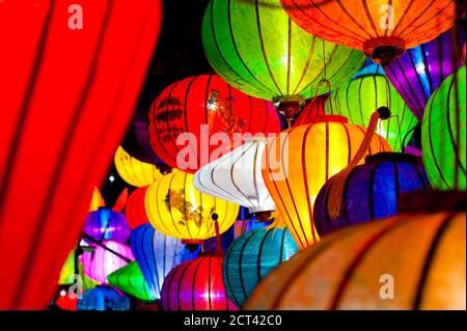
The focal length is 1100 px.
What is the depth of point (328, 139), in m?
2.93
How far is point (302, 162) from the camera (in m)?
2.93
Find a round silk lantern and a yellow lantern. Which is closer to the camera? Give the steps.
Round silk lantern: at (310, 168), depth: about 292.2 cm
Yellow lantern: at (187, 209), depth: about 457.4 cm
Comparison: 292.2 < 457.4
Closer: round silk lantern
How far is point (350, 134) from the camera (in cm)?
294.0
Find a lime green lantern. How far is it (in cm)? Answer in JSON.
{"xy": [368, 103], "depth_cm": 363.5}
